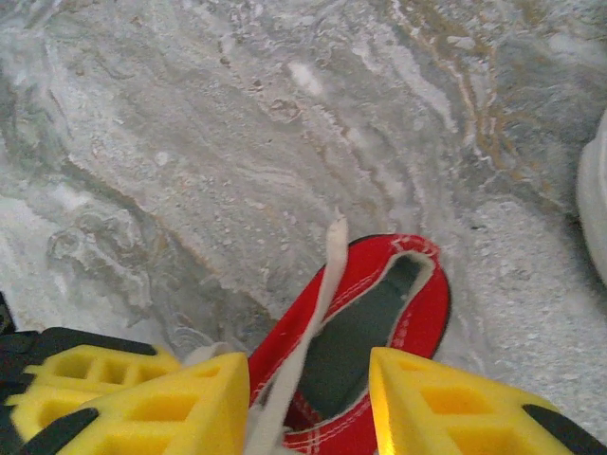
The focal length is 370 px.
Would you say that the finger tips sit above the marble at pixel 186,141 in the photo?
No

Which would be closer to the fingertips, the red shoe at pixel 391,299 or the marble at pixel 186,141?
The red shoe

